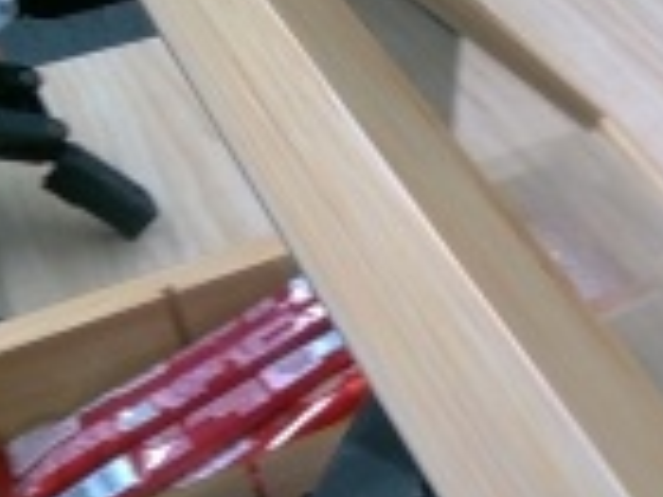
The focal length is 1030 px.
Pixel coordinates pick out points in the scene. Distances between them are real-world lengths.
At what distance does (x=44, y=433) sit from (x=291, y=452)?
0.087 meters

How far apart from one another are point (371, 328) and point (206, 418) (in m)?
0.235

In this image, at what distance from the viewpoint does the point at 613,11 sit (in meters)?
0.540

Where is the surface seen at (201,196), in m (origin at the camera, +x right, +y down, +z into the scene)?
(-0.051, -0.021, 0.465)

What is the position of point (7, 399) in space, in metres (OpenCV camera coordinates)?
(-0.091, 0.045, 0.327)

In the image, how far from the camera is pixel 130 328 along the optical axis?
0.327 m

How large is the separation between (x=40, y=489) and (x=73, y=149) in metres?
0.159

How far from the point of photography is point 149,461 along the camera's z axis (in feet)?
0.989

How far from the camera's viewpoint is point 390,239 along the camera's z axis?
0.261 ft

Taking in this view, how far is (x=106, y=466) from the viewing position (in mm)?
305

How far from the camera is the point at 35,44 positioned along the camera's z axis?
1.327m

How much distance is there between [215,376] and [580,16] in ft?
1.044

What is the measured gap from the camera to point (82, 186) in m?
0.435

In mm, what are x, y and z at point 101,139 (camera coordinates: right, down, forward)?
(-96, -46, 498)

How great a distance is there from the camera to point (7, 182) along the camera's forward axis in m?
0.483

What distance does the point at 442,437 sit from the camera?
0.072 metres

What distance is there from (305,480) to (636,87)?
294 mm
